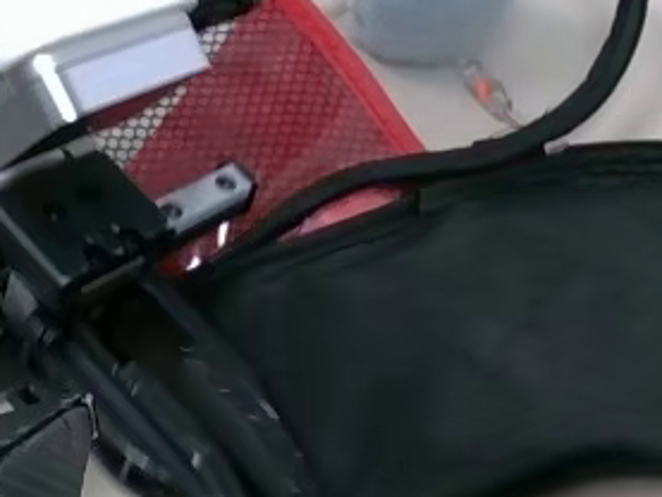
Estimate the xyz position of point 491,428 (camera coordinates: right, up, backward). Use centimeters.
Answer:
(4.5, -5.1, -26.1)

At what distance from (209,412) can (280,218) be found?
107 mm

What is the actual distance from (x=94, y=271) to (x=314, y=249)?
0.347 ft

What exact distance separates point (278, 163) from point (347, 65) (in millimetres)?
42

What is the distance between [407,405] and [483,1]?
0.209m

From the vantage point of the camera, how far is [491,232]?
0.325m

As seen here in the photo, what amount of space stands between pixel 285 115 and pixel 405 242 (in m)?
0.059

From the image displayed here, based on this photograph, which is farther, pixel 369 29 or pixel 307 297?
pixel 369 29

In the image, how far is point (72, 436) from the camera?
9.6 cm

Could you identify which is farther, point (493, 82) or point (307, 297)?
point (493, 82)

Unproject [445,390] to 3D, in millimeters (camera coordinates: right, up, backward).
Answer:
(33, -41, -271)

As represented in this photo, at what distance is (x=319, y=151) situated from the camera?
32.5cm

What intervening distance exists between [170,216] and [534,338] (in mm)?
120

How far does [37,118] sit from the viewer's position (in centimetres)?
18.6

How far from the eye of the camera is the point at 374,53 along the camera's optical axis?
0.418 meters

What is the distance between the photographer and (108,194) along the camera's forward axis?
0.229 m

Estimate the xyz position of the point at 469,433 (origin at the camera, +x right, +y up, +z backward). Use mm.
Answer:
(38, -52, -260)

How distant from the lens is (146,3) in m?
0.190

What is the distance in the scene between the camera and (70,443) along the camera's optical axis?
9.5 cm

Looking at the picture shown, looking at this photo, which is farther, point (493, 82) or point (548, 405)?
point (493, 82)

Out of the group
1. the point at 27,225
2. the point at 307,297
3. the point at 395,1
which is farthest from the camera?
the point at 395,1

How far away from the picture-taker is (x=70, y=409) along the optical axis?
96mm

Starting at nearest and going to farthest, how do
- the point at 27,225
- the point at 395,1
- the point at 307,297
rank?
the point at 27,225 < the point at 307,297 < the point at 395,1
